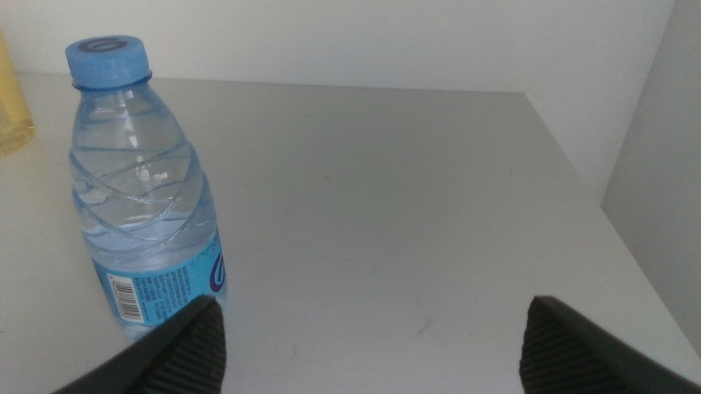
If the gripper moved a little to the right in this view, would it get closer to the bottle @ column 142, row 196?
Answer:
no
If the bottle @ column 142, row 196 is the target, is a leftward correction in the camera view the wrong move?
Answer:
no
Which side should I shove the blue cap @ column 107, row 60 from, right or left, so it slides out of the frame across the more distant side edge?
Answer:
left
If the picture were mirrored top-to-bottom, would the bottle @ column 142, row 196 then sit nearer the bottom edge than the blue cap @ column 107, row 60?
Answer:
no
